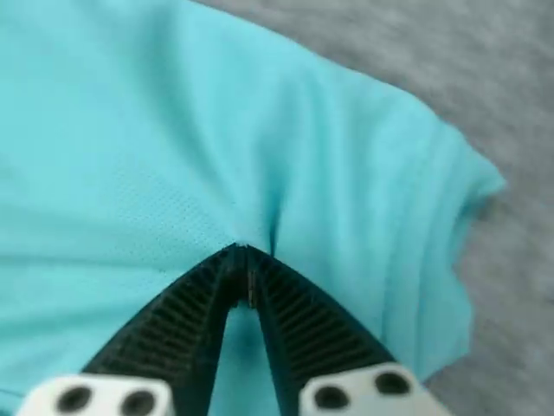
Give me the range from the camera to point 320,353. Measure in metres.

0.089 metres

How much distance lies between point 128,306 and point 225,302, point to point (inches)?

1.6 inches

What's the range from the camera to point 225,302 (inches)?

4.5 inches

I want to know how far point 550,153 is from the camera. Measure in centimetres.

14.8 centimetres

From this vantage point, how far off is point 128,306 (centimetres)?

13.3 centimetres

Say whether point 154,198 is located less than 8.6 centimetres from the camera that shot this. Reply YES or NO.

NO

